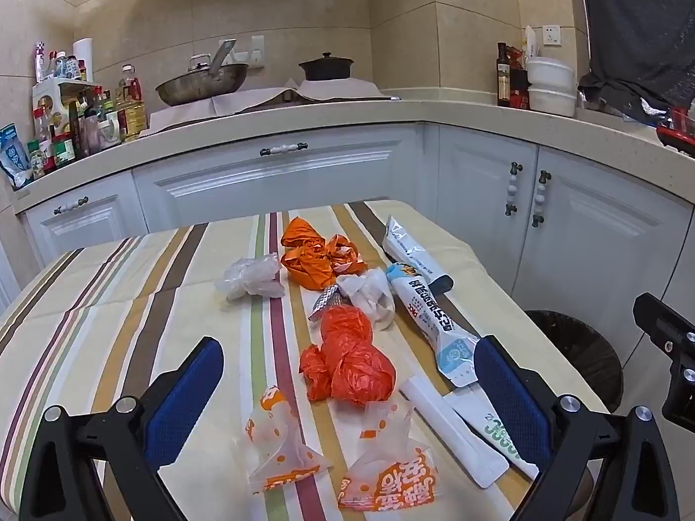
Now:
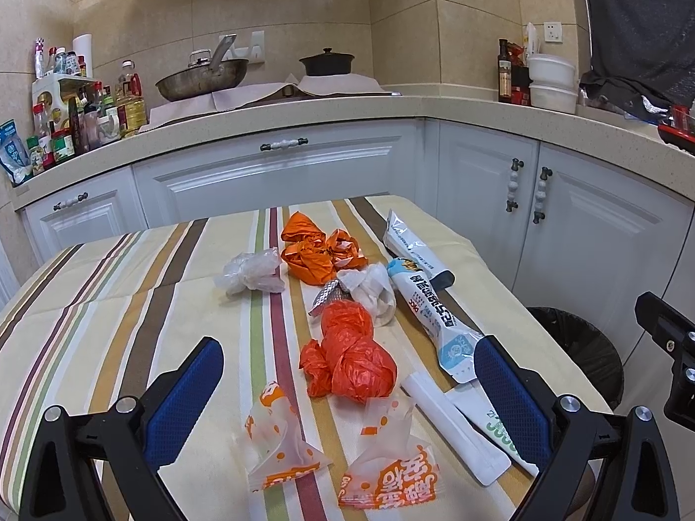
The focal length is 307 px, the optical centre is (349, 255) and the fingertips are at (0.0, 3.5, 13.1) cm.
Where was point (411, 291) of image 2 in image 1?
[410, 296]
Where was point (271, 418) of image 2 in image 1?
[271, 422]
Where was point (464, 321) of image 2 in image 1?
[462, 326]
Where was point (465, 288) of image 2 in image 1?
[463, 293]
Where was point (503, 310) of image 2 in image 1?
[502, 314]
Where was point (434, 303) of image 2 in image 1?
[432, 307]
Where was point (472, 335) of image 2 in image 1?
[471, 340]
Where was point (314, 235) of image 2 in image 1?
[313, 240]
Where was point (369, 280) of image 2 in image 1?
[368, 285]
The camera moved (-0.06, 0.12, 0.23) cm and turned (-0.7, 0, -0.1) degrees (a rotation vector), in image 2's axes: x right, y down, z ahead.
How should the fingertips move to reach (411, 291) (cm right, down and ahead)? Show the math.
Match in image 1: (410, 296)
Lens distortion: small
Without the rotation = (410, 296) rotated by (0.7, 0, 0.1) degrees = (410, 292)
Disparity in x = 410 - 411 = -1 px, too small to triangulate
Depth by eye ≈ 24.2 cm
Right of the camera = (x - centre x) * depth / focal length = (411 - 349) * 24.2 / 307 = 4.9 cm
Down from the camera = (y - centre y) * depth / focal length = (291 - 255) * 24.2 / 307 = 2.8 cm
Offset = (right, down, depth) - fingertips = (4.9, 2.8, 24.2) - (0.0, 3.5, 13.1) = (4.9, -0.7, 11.1) cm
Between the fingers? no
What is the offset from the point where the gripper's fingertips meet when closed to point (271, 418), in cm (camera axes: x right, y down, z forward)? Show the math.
Match in image 1: (271, 422)
Lens distortion: too large to triangulate
Depth by eye ≈ 14.4 cm
Right of the camera ≈ -4.2 cm
Down from the camera ≈ 8.8 cm
Offset = (right, down, depth) - fingertips = (-4.2, 8.8, 14.4) - (0.0, 3.5, 13.1) = (-4.2, 5.3, 1.3) cm
Between the fingers? no
